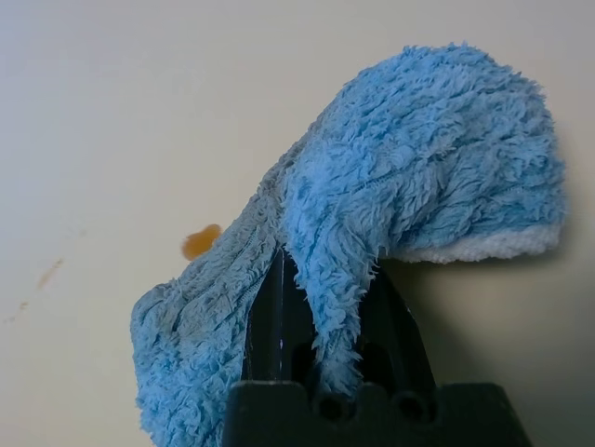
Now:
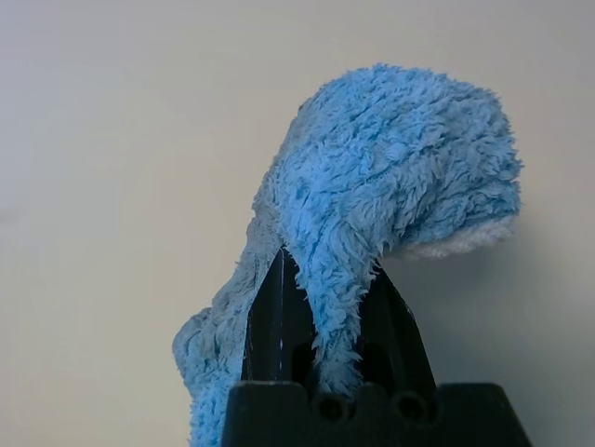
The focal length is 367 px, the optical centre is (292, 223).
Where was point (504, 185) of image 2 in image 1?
moved
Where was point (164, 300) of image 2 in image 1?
hidden
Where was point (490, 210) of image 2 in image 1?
moved
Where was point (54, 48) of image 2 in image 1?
[101, 47]
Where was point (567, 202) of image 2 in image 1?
out of view
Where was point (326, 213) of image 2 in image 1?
moved
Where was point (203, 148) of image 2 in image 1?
hidden
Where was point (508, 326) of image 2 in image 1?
out of view
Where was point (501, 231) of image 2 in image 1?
moved
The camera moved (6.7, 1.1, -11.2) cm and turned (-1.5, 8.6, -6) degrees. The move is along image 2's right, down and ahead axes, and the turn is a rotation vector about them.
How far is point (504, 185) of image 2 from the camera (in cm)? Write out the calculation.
In image 1: it moved, so can't triangulate
Depth by eye: about 10.1 cm
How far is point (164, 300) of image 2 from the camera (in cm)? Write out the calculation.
In image 1: hidden, so can't triangulate
Depth by eye: about 23.5 cm
